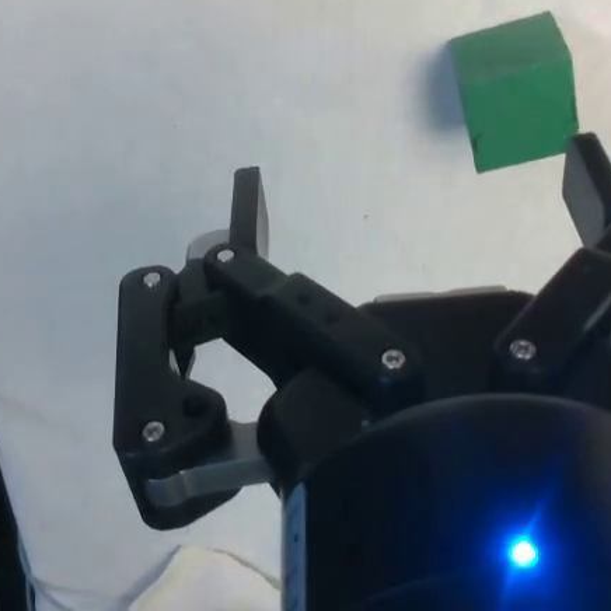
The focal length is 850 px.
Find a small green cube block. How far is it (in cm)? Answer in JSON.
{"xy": [513, 91], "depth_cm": 39.0}
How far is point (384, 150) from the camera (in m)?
0.468
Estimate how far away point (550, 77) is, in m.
0.385
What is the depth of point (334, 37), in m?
0.428
